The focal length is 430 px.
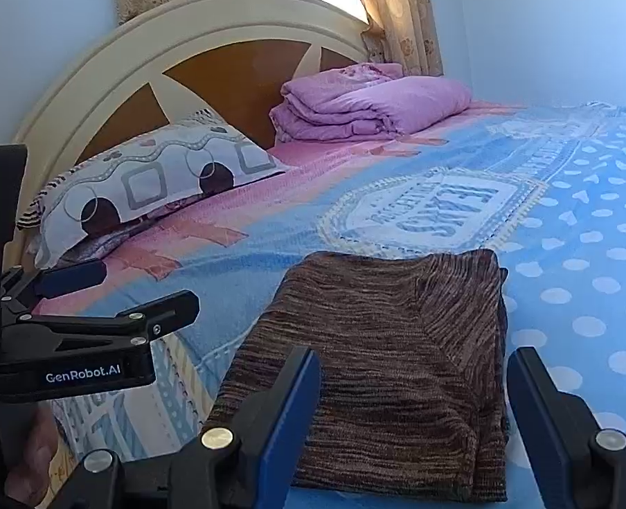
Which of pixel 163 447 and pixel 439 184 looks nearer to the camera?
pixel 163 447

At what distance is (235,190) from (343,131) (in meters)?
0.442

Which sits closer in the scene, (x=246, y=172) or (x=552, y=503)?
(x=552, y=503)

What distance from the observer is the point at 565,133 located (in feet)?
2.838

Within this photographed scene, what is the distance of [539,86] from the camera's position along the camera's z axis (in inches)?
78.87

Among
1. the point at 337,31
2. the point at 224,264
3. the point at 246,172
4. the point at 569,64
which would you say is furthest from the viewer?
the point at 569,64

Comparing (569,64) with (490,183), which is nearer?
(490,183)

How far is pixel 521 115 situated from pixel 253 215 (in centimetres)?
91.8

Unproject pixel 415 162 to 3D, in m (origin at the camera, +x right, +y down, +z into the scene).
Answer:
(0.206, -0.190, 0.843)

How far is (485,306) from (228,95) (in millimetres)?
1140

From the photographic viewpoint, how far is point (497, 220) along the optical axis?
52.6cm

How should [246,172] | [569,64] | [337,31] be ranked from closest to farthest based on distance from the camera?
[246,172] < [337,31] < [569,64]

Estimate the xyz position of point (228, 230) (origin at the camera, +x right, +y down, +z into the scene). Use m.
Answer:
(-0.141, -0.038, 0.693)

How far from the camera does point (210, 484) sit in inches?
2.66

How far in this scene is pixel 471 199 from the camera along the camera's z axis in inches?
23.89

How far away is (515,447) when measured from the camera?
22.6 cm

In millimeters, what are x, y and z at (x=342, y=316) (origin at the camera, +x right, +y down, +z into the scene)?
(24, 53, 359)

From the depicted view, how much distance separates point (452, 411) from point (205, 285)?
36.7 cm

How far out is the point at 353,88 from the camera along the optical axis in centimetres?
128.1

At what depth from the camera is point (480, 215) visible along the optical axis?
553mm

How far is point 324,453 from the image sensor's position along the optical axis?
0.831 feet

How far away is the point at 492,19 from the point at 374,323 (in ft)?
7.848

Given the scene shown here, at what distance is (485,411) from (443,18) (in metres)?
2.292
